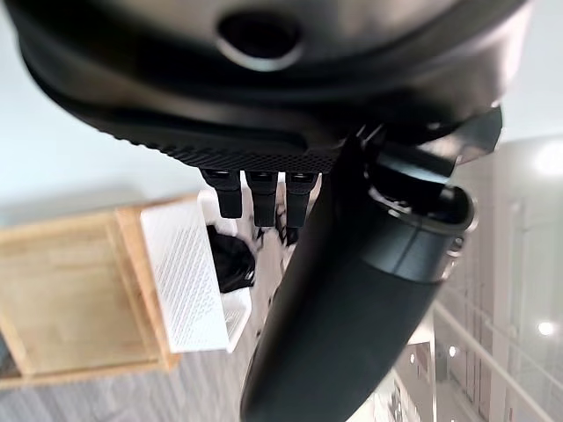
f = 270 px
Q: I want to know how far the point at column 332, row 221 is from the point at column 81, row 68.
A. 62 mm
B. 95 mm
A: A
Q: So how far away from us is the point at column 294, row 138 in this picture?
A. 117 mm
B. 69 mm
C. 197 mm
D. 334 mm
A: B
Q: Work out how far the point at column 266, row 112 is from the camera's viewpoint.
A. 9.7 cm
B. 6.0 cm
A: B
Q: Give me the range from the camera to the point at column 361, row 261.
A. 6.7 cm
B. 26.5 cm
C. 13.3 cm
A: A
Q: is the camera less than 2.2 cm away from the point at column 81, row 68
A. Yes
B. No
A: B
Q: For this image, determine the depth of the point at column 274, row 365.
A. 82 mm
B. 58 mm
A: A
